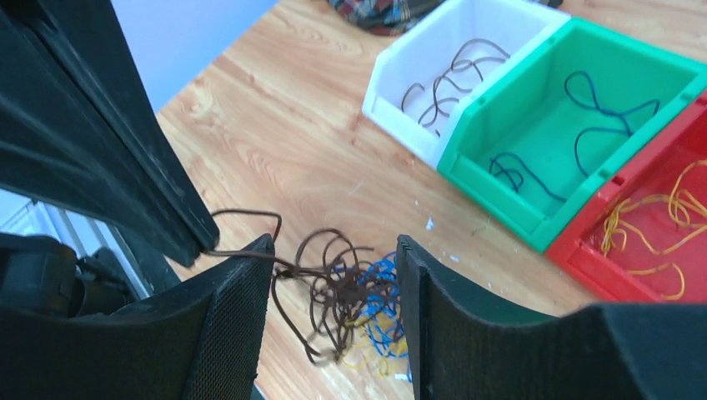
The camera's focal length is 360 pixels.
Query: Tapping the white bin at 513,22 on its right edge sends it which way, away from the centre or toward the centre of the image?
Result: toward the centre
Query: If an object sitting exactly at the photo's centre swapped places with the red plastic bin at 664,281, which way would that object move, left or right?
Result: right
